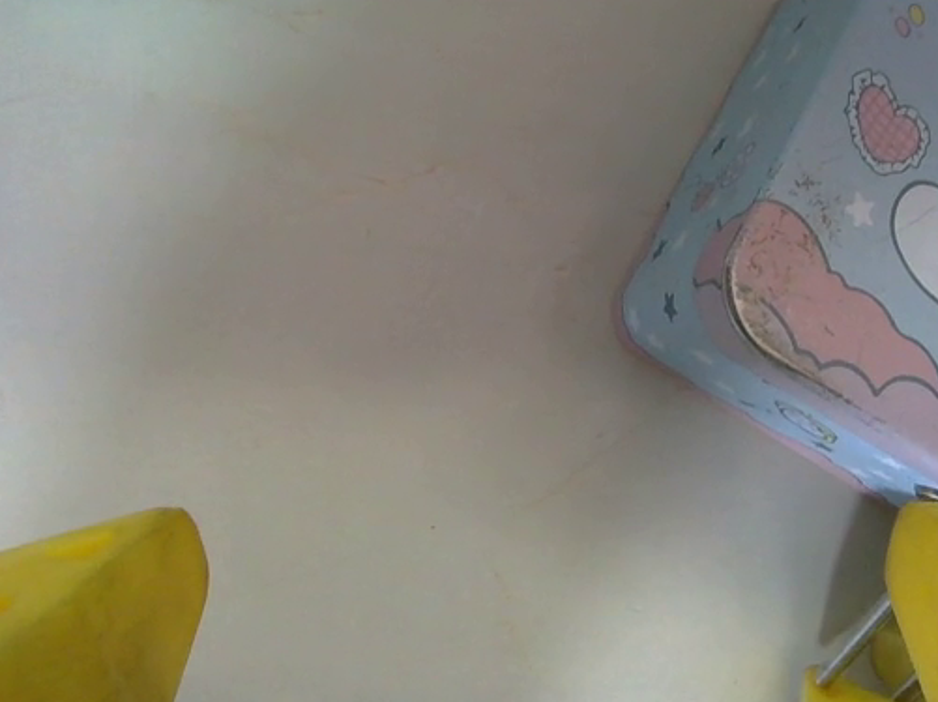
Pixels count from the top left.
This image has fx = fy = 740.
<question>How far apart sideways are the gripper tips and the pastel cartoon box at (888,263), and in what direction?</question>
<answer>right by 2.5 inches</answer>
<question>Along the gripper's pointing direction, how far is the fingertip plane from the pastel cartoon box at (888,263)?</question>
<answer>2.1 inches</answer>
